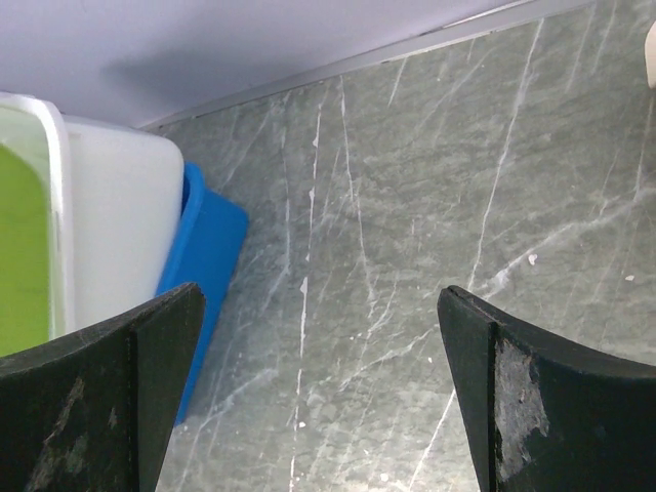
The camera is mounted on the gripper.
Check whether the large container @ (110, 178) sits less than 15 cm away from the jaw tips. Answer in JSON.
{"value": false}
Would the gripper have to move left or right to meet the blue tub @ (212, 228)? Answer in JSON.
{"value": "left"}
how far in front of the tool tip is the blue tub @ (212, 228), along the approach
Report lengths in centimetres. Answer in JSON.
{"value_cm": 24.9}
